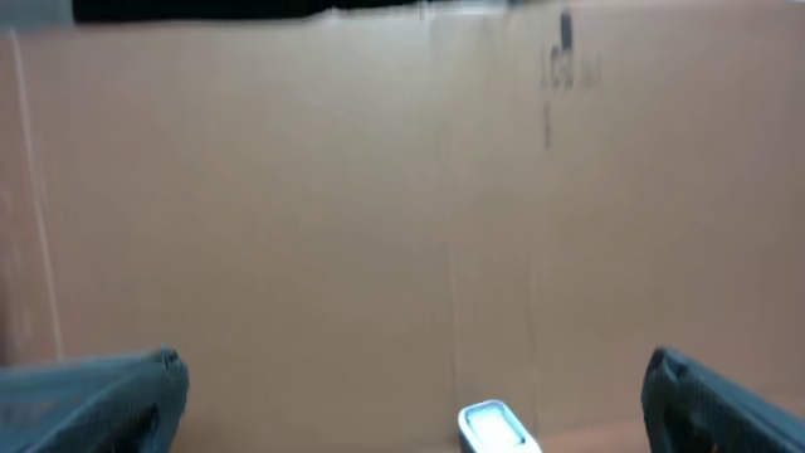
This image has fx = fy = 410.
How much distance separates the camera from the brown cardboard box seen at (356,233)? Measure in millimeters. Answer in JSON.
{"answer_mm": 694}
